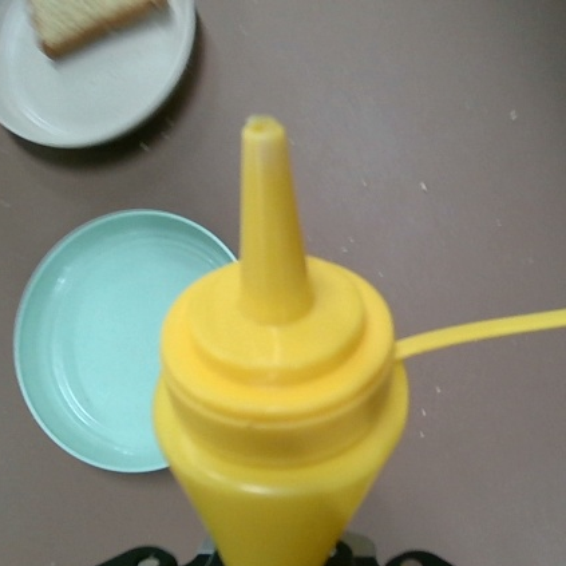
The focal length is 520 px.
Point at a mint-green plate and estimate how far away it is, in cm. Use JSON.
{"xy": [97, 300], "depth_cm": 42.2}
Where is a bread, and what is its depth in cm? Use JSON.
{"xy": [67, 26], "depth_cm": 43.4}
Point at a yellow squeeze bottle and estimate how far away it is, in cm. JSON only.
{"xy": [281, 395], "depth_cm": 7.9}
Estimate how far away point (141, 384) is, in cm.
41.0
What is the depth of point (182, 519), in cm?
39.8
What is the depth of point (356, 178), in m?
0.410
